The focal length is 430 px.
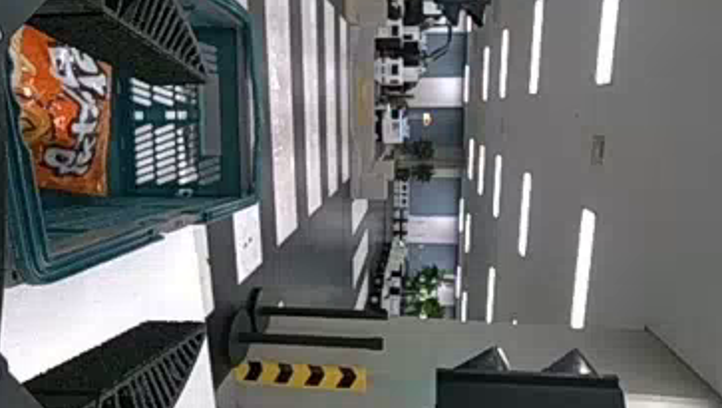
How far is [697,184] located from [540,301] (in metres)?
3.279

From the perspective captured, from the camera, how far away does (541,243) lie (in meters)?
5.478

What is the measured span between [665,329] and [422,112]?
30.003 ft

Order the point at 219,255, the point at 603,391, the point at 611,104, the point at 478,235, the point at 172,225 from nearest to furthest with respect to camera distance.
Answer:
the point at 172,225
the point at 603,391
the point at 219,255
the point at 611,104
the point at 478,235

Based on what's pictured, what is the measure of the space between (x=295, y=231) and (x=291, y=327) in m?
0.899

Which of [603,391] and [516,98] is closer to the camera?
[603,391]

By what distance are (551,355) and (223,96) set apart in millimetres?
2800

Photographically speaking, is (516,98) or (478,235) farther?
(478,235)

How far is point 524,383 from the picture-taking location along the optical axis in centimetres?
169.9

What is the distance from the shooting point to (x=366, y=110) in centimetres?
731.7

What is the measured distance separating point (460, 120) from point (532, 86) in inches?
198.65

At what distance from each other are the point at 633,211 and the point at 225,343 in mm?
3009

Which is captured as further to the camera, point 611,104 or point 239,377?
point 611,104

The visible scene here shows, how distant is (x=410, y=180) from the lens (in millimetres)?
11525

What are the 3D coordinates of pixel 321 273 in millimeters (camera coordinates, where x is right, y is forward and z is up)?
(-446, 4883, -785)

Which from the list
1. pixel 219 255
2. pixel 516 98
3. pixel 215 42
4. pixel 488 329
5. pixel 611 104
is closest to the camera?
pixel 215 42

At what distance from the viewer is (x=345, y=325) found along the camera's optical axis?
328.4cm

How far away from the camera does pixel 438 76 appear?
36.273 ft

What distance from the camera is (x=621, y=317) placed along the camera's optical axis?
334.0 centimetres

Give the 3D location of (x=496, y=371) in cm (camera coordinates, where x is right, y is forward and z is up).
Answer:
(55.2, 174.7, -68.2)

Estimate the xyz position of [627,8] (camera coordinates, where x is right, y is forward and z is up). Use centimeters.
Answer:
(209.6, 333.0, 153.6)

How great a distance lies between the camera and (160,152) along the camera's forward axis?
484mm

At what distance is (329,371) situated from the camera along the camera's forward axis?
2.537 meters
